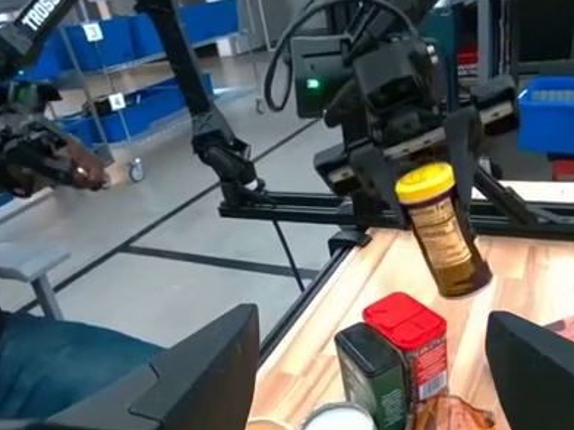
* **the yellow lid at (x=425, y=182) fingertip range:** 28 cm.
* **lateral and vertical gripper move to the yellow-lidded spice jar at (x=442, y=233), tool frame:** 8 cm right, 7 cm down.
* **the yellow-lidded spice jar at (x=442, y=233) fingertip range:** 28 cm.
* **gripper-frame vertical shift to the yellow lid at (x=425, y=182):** 3 cm down.
